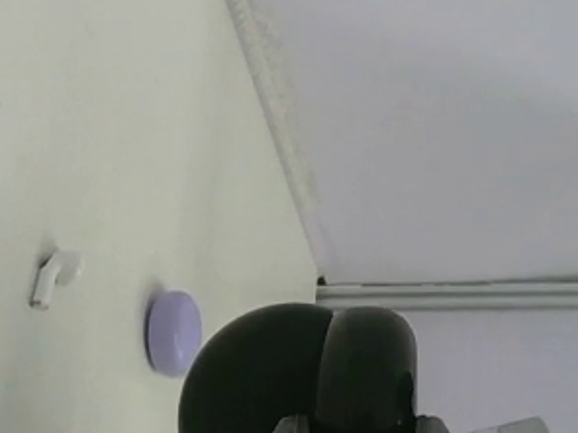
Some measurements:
<question>To grab the white earbud located at [63, 265] from the side while staying clear of the lilac disc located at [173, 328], approach from its right or left side, camera's view?</question>
<answer>left</answer>
<question>Going to the lilac disc after the white earbud located at [63, 265], would the gripper head left or right?</question>
<answer>right</answer>
